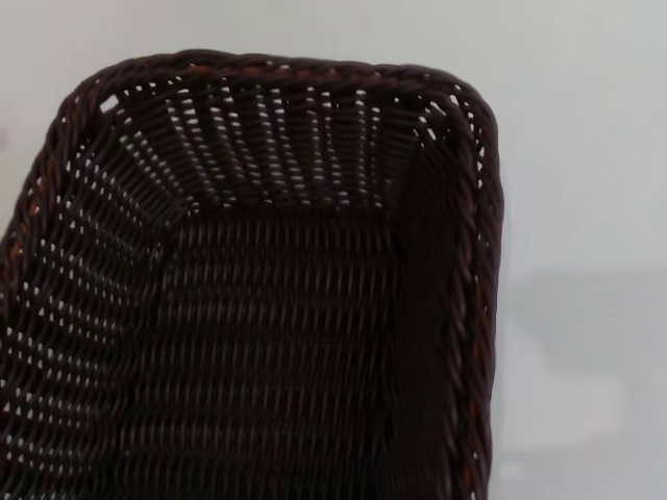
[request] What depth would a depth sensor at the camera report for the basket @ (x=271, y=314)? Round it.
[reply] Approximately 34 centimetres
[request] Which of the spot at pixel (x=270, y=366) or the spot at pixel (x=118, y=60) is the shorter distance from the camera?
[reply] The spot at pixel (x=270, y=366)
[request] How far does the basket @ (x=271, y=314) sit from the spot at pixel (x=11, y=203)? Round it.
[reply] Approximately 20 centimetres
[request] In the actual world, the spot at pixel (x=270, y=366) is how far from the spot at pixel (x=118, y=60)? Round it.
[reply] Approximately 27 centimetres
